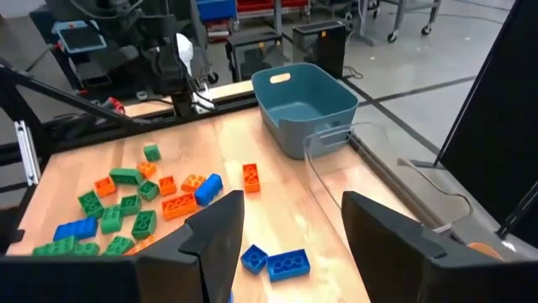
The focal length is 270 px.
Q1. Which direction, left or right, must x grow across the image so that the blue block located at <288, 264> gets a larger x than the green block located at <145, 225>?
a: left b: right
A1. b

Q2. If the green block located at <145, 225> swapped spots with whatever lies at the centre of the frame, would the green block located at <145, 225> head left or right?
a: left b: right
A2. b

